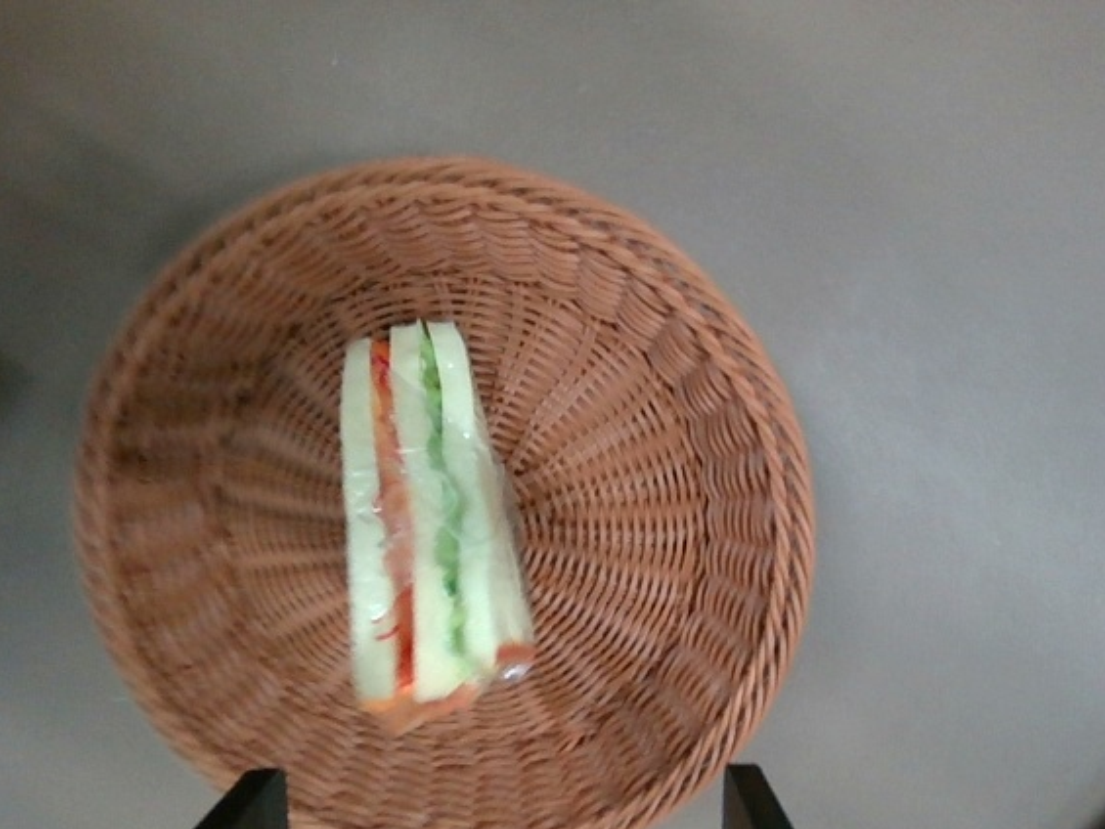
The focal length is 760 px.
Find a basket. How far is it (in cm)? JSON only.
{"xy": [648, 438], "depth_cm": 33.1}
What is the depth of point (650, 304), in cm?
29.9
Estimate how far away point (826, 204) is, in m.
0.324
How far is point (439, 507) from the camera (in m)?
0.279
